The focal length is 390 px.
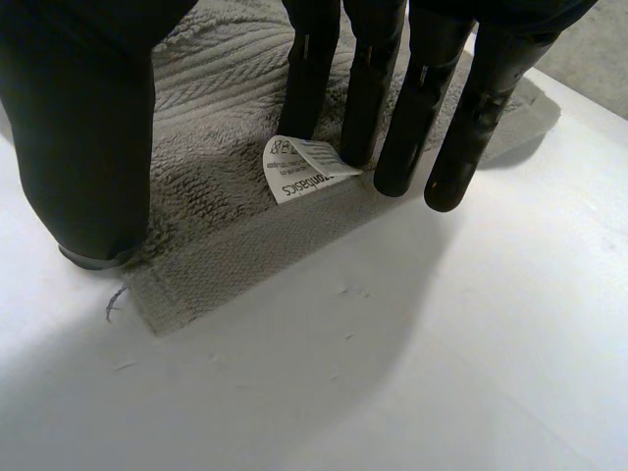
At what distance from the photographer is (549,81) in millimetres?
496

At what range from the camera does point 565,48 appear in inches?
19.65

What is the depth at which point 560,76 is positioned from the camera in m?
0.51

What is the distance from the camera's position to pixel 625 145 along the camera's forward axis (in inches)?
14.64
